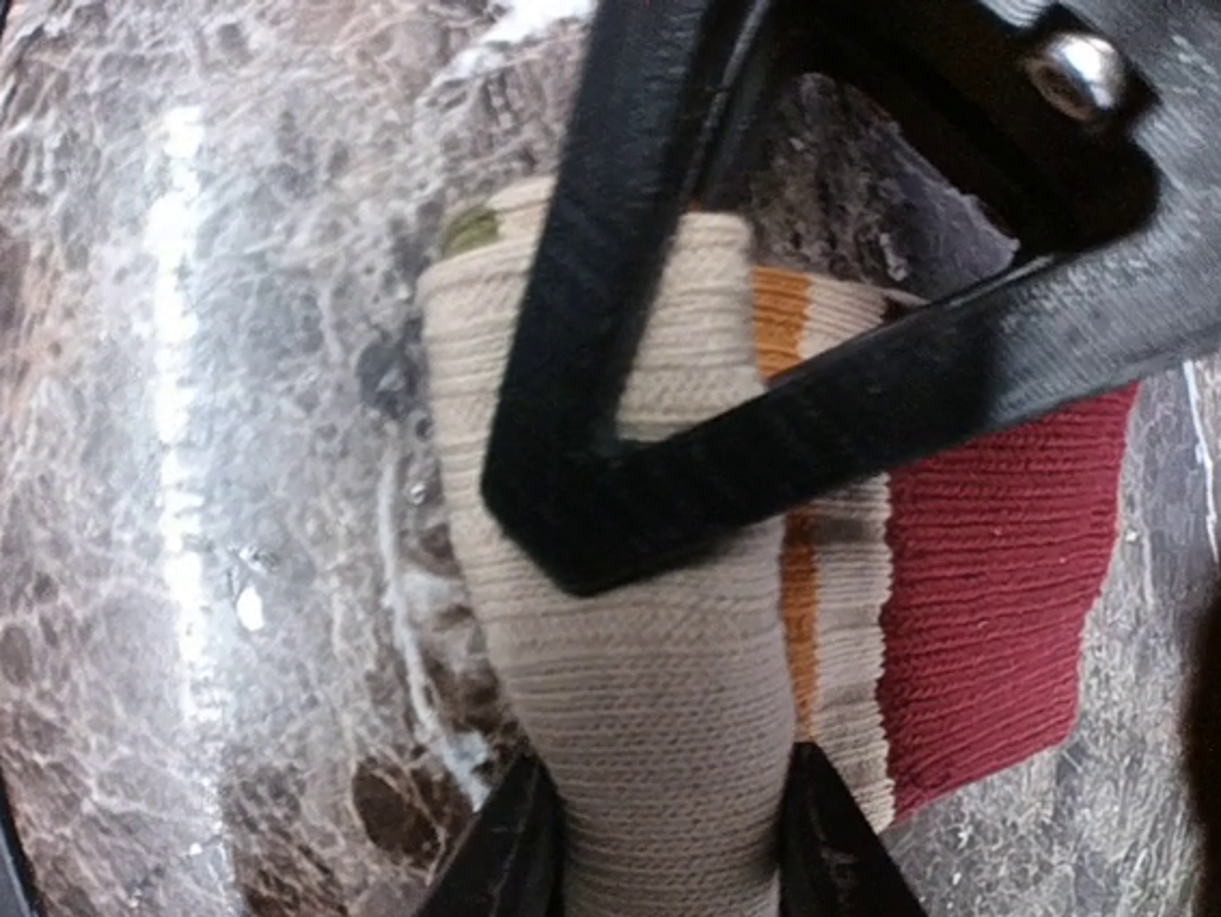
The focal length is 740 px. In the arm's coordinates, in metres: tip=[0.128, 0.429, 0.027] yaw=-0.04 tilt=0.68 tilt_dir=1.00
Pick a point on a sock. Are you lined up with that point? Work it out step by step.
Sock: pixel (648, 734)
Where the gripper would land, going straight down: (667, 783)
Gap right in the picture ≈ -0.005 m
Gap up in the picture ≈ 0.009 m
Picture right, in the arm's axes = (cos(yaw), sin(yaw)) = (cos(-0.04), sin(-0.04)) = (0.999, -0.040)
Picture up, in the arm's axes = (-sin(yaw), cos(yaw)) = (0.040, 0.999)
Move = gap right × picture right + gap up × picture up = -0.005 × (0.999, -0.040) + 0.009 × (0.040, 0.999) = (-0.005, 0.009) m
Target = tip + move = (0.128, 0.429) + (-0.005, 0.009) = (0.123, 0.438) m
Distance to move = √((-0.005)² + 0.009²) = 0.010 m
Lined up (within 0.02 m)? 0.010 < 0.02, so yes
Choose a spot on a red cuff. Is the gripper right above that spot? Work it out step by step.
Red cuff: pixel (993, 583)
Where the gripper would land, going straight down: (667, 783)
Gap right in the picture ≈ 0.052 m
Gap up in the picture ≈ 0.020 m
Picture right, in the arm's axes = (cos(yaw), sin(yaw)) = (cos(-0.04), sin(-0.04)) = (0.999, -0.040)
Picture up, in the arm's axes = (-sin(yaw), cos(yaw)) = (0.040, 0.999)
Move = gap right × picture right + gap up × picture up = 0.052 × (0.999, -0.040) + 0.020 × (0.040, 0.999) = (0.053, 0.018) m
Target = tip + move = (0.128, 0.429) + (0.053, 0.018) = (0.181, 0.447) m
Distance to move = √(0.053² + 0.018²) = 0.056 m
Lined up (within 0.02 m)? 0.056 ≥ 0.02, so no
